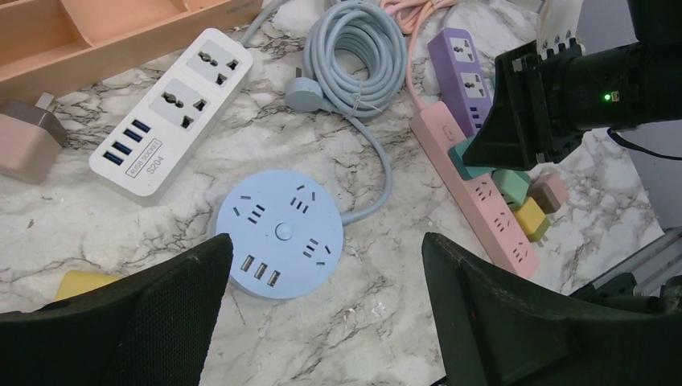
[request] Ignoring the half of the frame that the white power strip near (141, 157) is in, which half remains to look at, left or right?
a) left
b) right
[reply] b
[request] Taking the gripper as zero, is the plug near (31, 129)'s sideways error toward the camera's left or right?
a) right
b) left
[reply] b
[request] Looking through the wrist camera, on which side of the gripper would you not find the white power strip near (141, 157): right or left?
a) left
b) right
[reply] b
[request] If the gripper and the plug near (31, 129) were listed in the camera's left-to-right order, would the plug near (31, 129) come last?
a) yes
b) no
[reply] b
